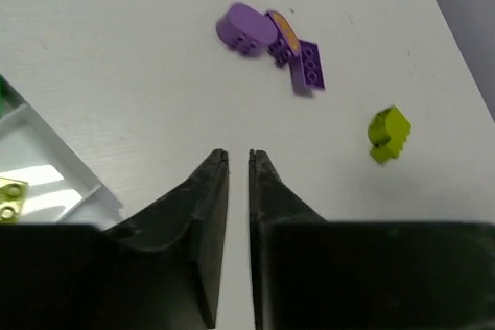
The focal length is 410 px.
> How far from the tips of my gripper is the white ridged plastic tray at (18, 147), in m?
0.240 m.
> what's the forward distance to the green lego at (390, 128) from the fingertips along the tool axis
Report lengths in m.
0.230 m.
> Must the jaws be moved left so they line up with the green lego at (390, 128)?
No.
